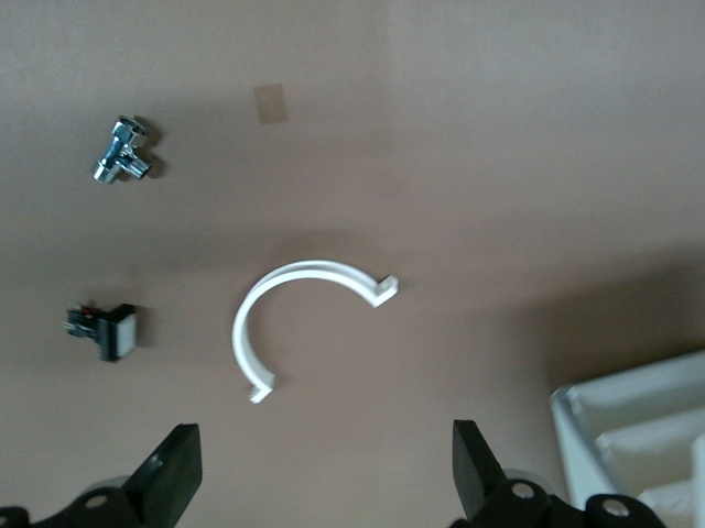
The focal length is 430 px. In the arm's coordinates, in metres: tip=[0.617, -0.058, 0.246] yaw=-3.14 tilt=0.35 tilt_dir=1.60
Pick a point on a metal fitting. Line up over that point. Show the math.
Metal fitting: pixel (121, 154)
Going straight down, the gripper lands at: (340, 219)
Gap right in the picture ≈ -0.179 m
Gap up in the picture ≈ 0.065 m
Picture right, in the arm's axes = (cos(yaw), sin(yaw)) = (cos(-3.14), sin(-3.14)) = (-1.000, -0.002)
Picture up, in the arm's axes = (-sin(yaw), cos(yaw)) = (0.002, -1.000)
Move = gap right × picture right + gap up × picture up = -0.179 × (-1.000, -0.002) + 0.065 × (0.002, -1.000) = (0.179, -0.065) m
Goal = tip + move = (0.617, -0.058) + (0.179, -0.065) = (0.796, -0.123) m
Length of the move = √(0.179² + (-0.065)²) = 0.190 m
Lined up before the move (within 0.02 m)? 0.190 ≥ 0.02, so no
